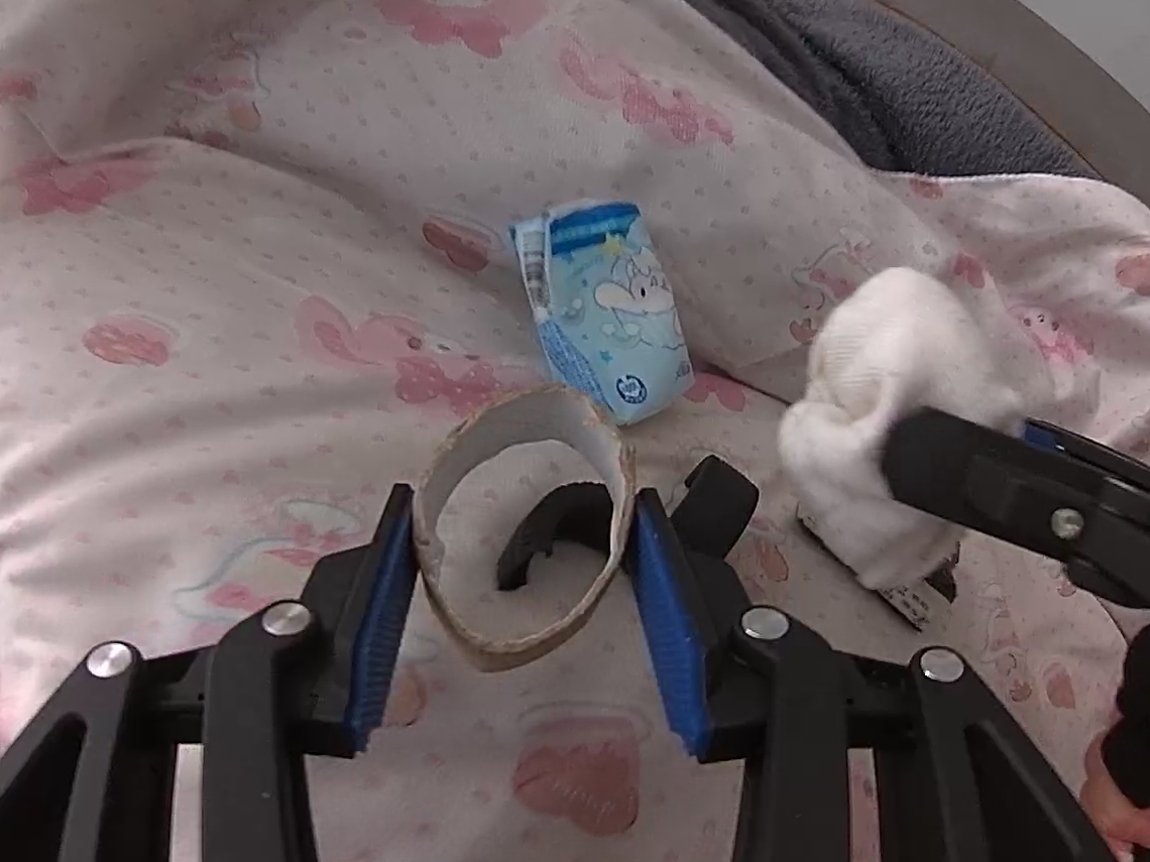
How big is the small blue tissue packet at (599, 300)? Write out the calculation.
Real span ≈ 7.6 cm
Edges: (573, 205), (634, 423)
Apparent span = √((634 - 573)² + (423 - 205)²) = 226 px
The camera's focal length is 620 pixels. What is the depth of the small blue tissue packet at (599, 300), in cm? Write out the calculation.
Depth = focal length · real span / apparent span = 620 · 7.6 / 226 = 20.8 cm
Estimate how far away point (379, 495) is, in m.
0.15
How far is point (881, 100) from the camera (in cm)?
31.5
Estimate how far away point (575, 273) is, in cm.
20.5
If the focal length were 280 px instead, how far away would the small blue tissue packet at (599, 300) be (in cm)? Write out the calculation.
Depth = focal length · real span / apparent span = 280 · 7.6 / 226 = 9.4 cm
